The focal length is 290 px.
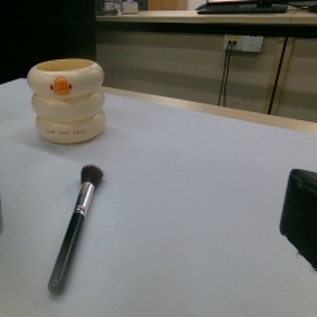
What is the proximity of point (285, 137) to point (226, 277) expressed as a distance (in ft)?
0.867

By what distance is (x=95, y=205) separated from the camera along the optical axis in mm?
274

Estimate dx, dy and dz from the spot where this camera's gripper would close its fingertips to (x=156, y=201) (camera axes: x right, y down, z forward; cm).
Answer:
(0.6, 3.5, 17.1)

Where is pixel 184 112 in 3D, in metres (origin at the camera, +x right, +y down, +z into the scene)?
(0.041, -0.077, 0.496)

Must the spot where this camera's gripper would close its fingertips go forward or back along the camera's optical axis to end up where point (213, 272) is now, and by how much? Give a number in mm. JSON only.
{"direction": "forward", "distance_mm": 103}

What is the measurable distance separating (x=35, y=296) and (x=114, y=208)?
107 mm

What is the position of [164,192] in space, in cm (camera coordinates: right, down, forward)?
(0.5, 3.4, 29.8)

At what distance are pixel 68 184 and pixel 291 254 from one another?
0.702 feet

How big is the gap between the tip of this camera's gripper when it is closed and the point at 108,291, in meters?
0.121

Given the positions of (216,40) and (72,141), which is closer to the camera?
(72,141)

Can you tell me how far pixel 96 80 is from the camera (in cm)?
36.1

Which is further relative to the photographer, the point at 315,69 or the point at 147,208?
the point at 315,69

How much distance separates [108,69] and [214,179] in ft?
5.316

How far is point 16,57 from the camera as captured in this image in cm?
110.0

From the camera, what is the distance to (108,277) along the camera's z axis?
0.204 meters

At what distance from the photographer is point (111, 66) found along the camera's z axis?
1.772m

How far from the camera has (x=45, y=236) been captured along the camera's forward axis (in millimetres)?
234

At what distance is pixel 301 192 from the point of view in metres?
0.088

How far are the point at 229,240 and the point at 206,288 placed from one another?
52 mm

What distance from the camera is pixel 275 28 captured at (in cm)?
103.2

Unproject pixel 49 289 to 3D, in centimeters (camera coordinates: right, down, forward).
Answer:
(-7.4, 8.9, 18.5)

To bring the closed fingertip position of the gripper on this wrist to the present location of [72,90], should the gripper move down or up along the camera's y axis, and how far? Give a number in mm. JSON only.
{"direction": "up", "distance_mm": 90}

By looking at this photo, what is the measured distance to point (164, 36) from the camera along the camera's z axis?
1.562m

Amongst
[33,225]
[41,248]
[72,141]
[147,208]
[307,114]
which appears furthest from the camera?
[307,114]

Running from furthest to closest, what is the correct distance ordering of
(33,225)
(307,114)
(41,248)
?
(307,114), (33,225), (41,248)

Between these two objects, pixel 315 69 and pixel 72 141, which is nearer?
pixel 72 141

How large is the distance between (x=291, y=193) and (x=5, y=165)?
0.327m
